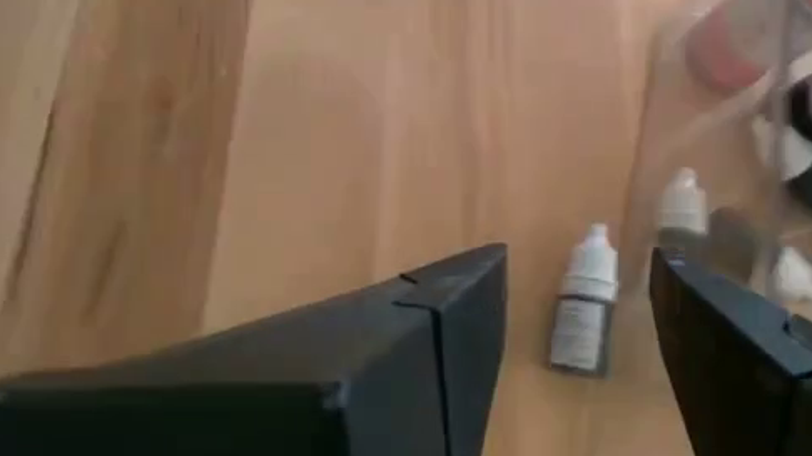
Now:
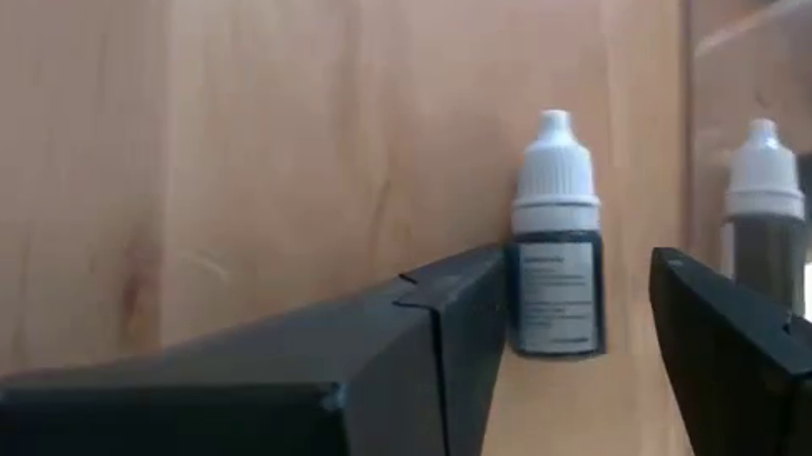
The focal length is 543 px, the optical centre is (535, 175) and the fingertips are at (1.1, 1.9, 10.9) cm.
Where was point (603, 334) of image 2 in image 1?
[605, 358]
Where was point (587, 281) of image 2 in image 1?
[598, 325]
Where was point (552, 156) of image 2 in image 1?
[592, 251]
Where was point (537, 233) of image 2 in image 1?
[573, 294]
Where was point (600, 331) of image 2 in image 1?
[603, 356]
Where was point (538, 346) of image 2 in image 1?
[561, 361]
